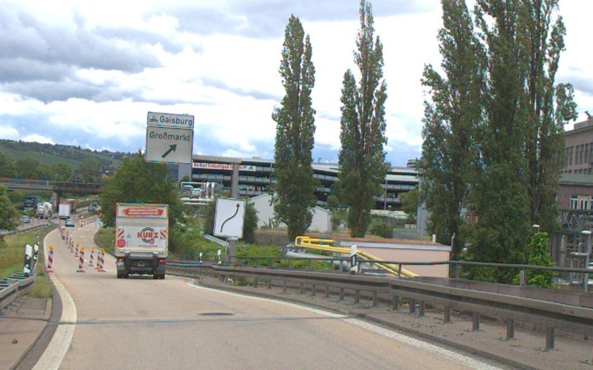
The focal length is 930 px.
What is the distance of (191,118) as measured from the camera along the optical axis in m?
55.2

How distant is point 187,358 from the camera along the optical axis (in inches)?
473

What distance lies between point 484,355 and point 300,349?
2.59 meters

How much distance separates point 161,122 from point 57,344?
41.9 m

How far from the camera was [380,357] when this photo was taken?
12.0 meters

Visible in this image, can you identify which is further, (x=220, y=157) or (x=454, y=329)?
(x=220, y=157)

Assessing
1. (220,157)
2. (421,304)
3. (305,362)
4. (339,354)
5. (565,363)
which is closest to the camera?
(565,363)

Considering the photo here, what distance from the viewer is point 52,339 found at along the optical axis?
14352 mm

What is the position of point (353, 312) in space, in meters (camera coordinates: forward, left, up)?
(19.18, -1.19, -2.52)

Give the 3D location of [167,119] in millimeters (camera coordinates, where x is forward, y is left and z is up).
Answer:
(54892, 7582, 3654)

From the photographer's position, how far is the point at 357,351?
12737 millimetres

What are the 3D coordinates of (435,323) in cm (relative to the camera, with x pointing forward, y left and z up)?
(1612, -243, -230)

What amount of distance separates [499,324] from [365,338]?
286 cm

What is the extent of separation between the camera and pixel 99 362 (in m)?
11.7

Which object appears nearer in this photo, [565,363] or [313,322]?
[565,363]

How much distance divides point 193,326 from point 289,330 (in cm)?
184

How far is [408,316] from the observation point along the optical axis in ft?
57.3

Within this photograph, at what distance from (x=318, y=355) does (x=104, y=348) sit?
312cm

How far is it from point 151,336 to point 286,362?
3888mm

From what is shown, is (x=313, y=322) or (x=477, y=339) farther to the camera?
(x=313, y=322)

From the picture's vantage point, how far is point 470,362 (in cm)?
1143

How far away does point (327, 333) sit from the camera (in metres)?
15.1

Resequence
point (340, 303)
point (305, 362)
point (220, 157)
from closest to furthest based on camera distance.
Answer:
point (305, 362) < point (340, 303) < point (220, 157)
